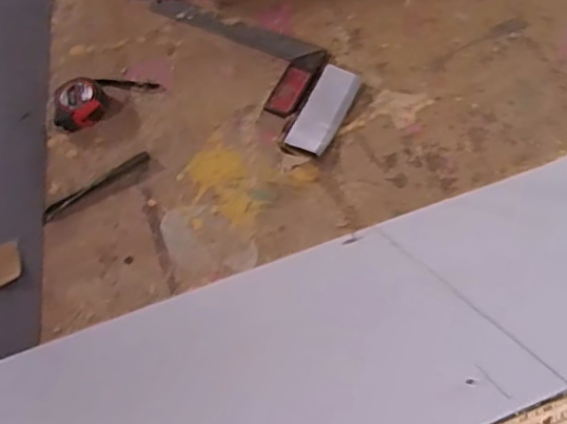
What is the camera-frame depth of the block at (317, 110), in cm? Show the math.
Edge pixels: (348, 70), (300, 152)
Physical span parallel to the image plane: about 13.0 cm
Span in the image = sqrt((348 - 300)^2 + (152 - 70)^2) = 95 px
Focal length: about 590 px
Depth = focal length * physical span / span in the image = 590 * 13.0 / 95 = 80.7 cm
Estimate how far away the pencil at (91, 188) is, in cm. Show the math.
Edge pixels: (43, 216), (149, 154)
Physical span parallel to the image plane: about 16.4 cm
Span in the image = sqrt((149 - 43)^2 + (216 - 154)^2) = 123 px
Depth = focal length * physical span / span in the image = 590 * 16.4 / 123 = 78.7 cm
